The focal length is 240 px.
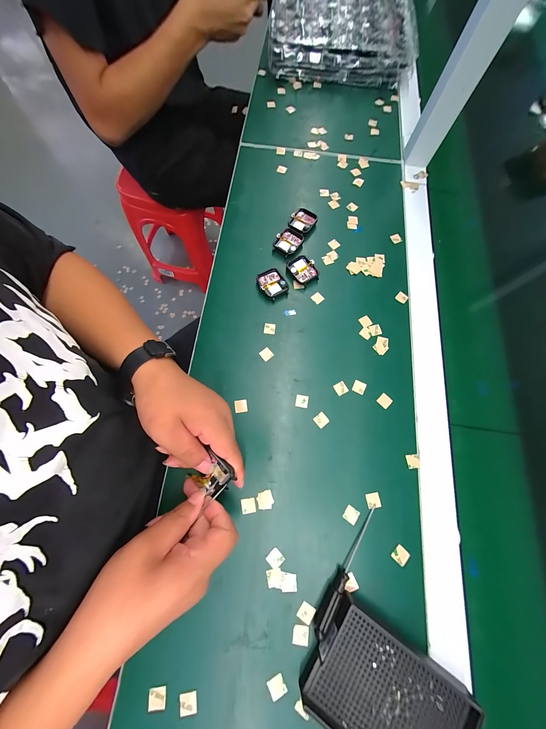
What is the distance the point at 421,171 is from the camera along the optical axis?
16.57 inches

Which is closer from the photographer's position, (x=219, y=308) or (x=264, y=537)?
(x=264, y=537)

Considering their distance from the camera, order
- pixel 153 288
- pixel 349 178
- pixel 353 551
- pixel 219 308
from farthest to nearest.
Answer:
pixel 153 288 > pixel 349 178 > pixel 219 308 > pixel 353 551

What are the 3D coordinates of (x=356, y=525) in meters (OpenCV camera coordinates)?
(0.094, 0.181, 0.268)

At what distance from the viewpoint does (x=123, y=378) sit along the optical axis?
25.9 centimetres

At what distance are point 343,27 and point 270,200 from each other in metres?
0.403

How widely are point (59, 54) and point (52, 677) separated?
0.772 metres

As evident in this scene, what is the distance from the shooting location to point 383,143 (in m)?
0.451

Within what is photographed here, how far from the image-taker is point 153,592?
0.180m

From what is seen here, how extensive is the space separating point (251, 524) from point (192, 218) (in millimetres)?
895

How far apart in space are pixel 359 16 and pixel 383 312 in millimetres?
601

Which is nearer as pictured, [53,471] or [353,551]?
[53,471]

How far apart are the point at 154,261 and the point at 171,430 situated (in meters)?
1.048

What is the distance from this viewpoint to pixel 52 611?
17.9cm

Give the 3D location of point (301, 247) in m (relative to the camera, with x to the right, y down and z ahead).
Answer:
(0.045, -0.186, 0.377)

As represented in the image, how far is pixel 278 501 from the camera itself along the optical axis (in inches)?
10.79

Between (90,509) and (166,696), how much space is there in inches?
7.69

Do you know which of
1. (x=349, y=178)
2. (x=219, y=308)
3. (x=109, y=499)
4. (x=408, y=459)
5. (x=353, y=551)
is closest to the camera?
(x=109, y=499)

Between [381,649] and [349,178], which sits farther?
[349,178]

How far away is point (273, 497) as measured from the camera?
27.3cm

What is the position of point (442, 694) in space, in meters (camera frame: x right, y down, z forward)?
(0.156, 0.303, 0.218)

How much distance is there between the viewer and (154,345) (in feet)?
0.839

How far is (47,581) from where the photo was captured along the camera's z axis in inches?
7.04
